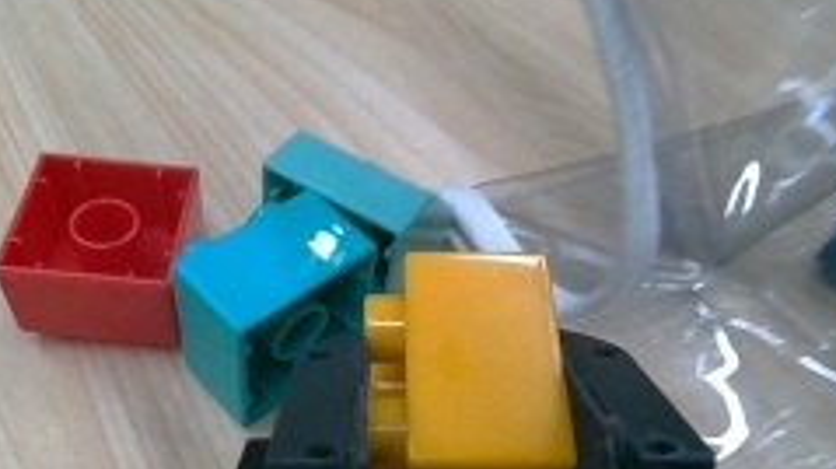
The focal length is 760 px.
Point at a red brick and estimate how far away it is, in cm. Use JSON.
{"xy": [89, 253], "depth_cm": 14.2}
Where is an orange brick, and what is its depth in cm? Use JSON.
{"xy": [466, 397], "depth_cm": 9.0}
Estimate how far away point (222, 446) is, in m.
0.145
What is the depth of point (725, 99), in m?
0.235
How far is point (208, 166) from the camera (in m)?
0.189
